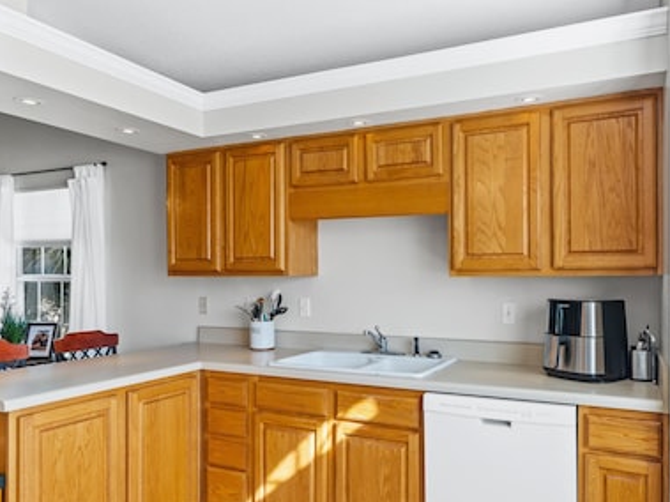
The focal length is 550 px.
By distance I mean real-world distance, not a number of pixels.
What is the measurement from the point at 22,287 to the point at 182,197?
7.45ft

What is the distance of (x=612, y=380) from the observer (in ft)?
7.23

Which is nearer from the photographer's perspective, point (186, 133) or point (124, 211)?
point (186, 133)

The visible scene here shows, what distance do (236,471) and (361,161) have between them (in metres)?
1.78

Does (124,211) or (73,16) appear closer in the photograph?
(73,16)

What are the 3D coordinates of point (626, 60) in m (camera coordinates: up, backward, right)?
(0.76, -2.10, 1.16)

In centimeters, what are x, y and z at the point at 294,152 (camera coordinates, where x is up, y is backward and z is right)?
(55, -319, -22)

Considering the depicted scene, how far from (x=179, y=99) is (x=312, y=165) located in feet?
2.57

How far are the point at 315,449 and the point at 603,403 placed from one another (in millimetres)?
1370

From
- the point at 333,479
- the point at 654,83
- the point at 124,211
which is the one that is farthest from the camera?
the point at 124,211

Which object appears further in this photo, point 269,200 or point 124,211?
point 124,211

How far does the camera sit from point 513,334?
9.14ft

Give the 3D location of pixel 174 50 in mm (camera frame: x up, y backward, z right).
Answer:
(1028, -2983, -810)

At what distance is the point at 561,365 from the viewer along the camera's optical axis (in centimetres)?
232

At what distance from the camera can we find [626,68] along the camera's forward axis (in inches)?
82.6

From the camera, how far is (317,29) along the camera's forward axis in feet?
8.72

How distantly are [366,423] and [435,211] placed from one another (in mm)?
1088

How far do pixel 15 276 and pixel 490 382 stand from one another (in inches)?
171

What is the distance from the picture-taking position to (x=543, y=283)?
272 cm

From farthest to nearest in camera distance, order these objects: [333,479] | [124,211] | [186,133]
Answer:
[124,211] > [186,133] > [333,479]

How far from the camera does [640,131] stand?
2.21 m

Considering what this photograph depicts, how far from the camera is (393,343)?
10.3 feet

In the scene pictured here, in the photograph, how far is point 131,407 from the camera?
2.70 meters
